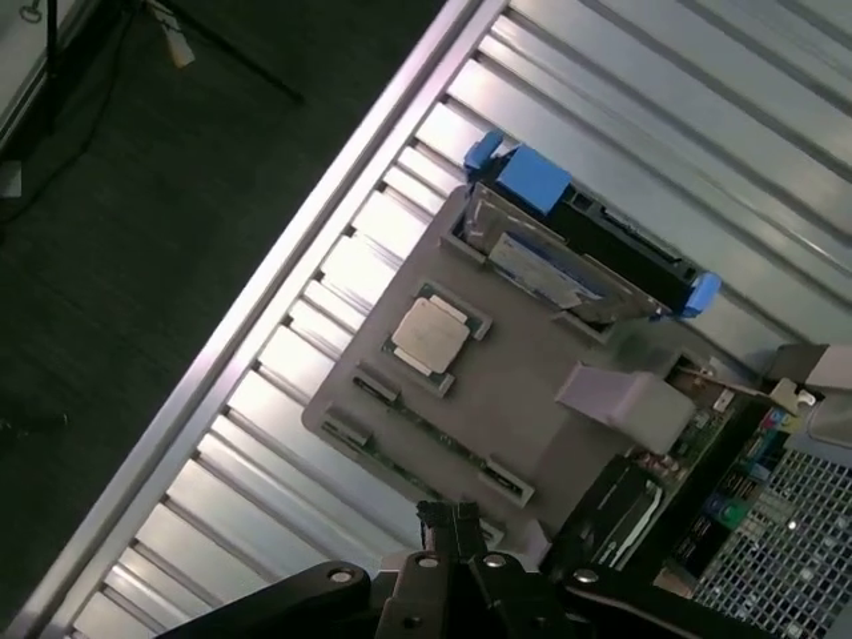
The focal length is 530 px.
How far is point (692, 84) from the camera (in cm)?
38.1
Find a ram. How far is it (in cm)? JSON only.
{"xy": [441, 437], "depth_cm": 36.2}
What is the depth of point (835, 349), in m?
0.31
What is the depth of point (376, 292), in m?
0.38
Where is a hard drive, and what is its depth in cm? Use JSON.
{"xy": [559, 268], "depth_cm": 26.0}
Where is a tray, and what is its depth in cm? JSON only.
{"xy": [531, 388], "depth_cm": 36.8}
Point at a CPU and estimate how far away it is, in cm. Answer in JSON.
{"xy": [431, 333], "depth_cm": 35.8}
